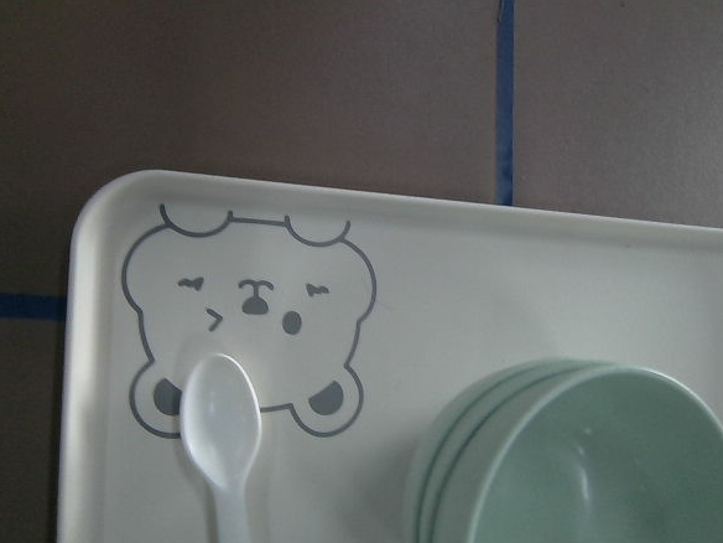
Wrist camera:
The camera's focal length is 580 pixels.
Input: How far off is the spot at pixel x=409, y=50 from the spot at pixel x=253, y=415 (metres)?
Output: 0.211
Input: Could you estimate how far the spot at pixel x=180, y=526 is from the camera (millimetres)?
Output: 249
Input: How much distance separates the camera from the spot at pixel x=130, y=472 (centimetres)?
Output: 24.7
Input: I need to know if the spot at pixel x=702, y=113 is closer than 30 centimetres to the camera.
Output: No
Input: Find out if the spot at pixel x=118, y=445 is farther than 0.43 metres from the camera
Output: No
